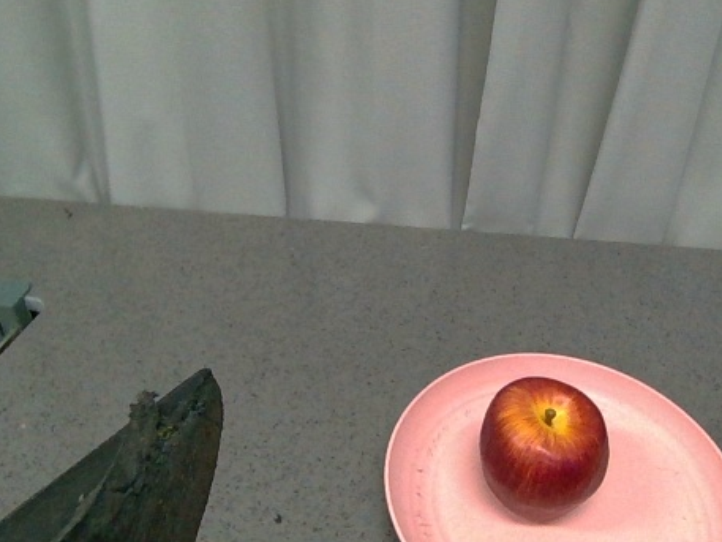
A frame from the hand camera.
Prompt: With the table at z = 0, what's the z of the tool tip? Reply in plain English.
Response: To bring its tips level with the table, the hand must descend 27.6 centimeters.

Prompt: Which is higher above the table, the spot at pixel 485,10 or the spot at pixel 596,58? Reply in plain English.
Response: Of the spot at pixel 485,10 and the spot at pixel 596,58, the spot at pixel 485,10 is higher.

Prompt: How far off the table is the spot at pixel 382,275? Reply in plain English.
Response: Measured up from the table, the spot at pixel 382,275 is at 0.0 centimeters.

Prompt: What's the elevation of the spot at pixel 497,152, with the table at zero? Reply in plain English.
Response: The spot at pixel 497,152 is 10.0 centimeters above the table.

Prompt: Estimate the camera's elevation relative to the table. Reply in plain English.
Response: The camera is 34.6 centimeters above the table.

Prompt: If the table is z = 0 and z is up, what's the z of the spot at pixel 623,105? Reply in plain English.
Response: Relative to the table, the height of the spot at pixel 623,105 is 16.4 centimeters.

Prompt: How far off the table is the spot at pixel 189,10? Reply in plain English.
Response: Measured up from the table, the spot at pixel 189,10 is at 22.2 centimeters.

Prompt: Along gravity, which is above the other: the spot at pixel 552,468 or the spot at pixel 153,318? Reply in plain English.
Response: Of the spot at pixel 552,468 and the spot at pixel 153,318, the spot at pixel 552,468 is higher.

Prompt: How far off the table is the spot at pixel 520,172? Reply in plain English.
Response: Relative to the table, the height of the spot at pixel 520,172 is 7.7 centimeters.

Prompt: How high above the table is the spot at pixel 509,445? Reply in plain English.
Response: Measured up from the table, the spot at pixel 509,445 is at 6.7 centimeters.

